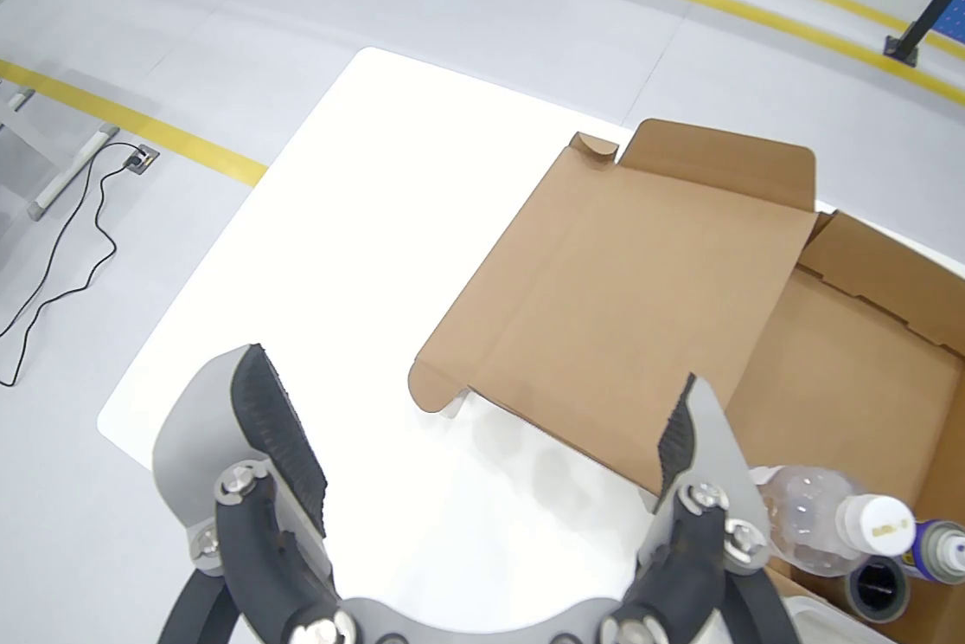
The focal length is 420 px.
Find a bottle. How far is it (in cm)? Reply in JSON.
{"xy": [827, 525], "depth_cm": 22.3}
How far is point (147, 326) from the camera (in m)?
1.341
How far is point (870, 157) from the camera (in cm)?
136.2
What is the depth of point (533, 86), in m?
1.553
